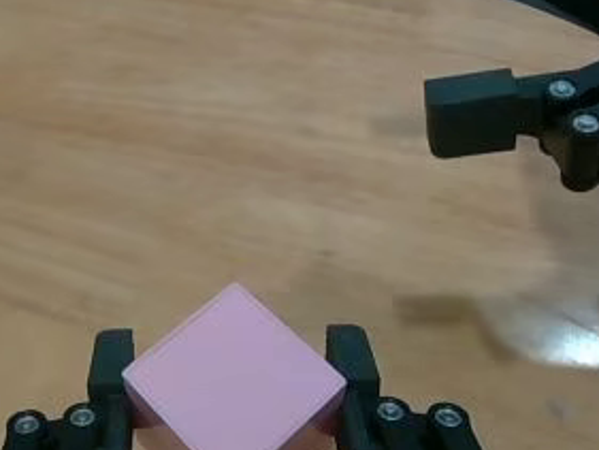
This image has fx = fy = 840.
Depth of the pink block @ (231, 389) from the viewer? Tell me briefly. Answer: The pink block @ (231, 389) is at a depth of 0.150 m.
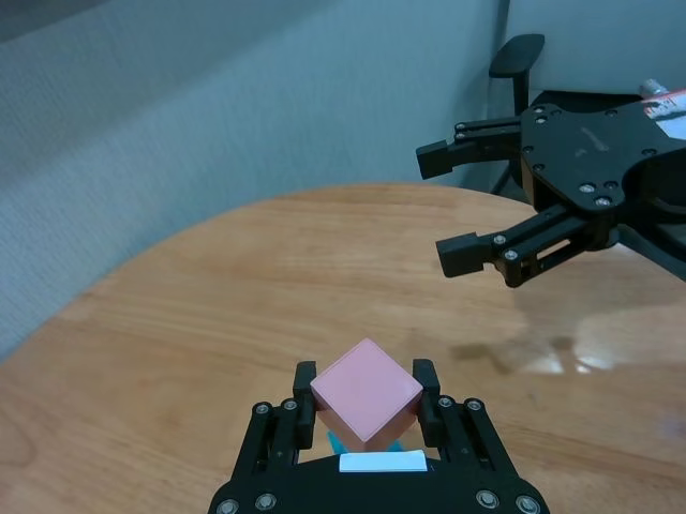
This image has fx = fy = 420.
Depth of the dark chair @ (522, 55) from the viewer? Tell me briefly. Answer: The dark chair @ (522, 55) is at a depth of 0.981 m.
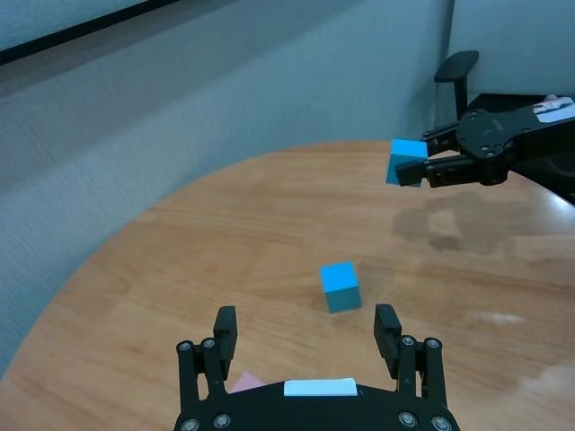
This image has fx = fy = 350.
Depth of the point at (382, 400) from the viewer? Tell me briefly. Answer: The point at (382, 400) is at a depth of 0.101 m.
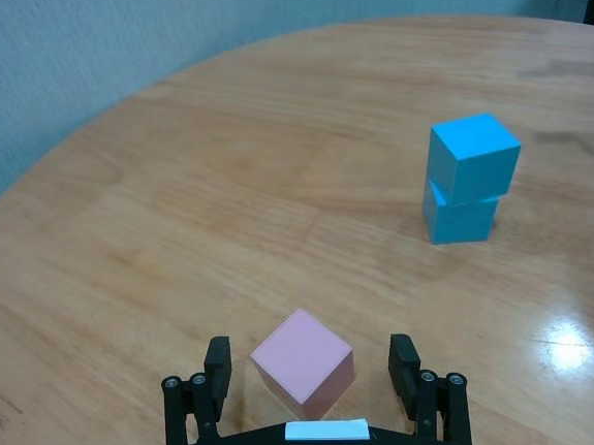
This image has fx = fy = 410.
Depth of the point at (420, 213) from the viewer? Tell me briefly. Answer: The point at (420, 213) is at a depth of 0.246 m.
